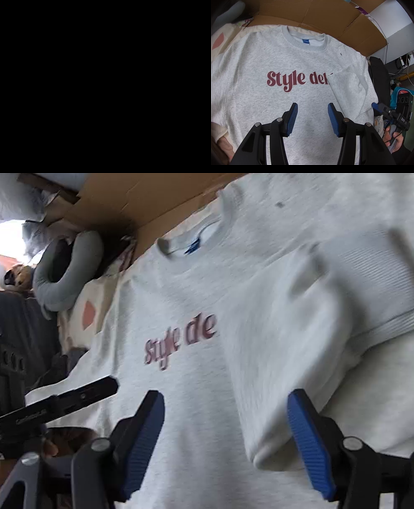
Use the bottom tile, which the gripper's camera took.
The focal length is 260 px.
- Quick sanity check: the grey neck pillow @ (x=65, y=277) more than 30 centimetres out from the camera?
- Yes.
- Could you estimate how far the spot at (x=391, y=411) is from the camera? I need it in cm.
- ~13.5 centimetres.
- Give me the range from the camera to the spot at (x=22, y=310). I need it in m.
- ~0.706 metres.
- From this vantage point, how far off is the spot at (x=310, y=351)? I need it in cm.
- ~15.3 centimetres.
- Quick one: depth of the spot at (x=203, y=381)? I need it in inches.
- ~11.5 inches.
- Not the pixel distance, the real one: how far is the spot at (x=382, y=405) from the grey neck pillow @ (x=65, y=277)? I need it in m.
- ~0.766 metres.
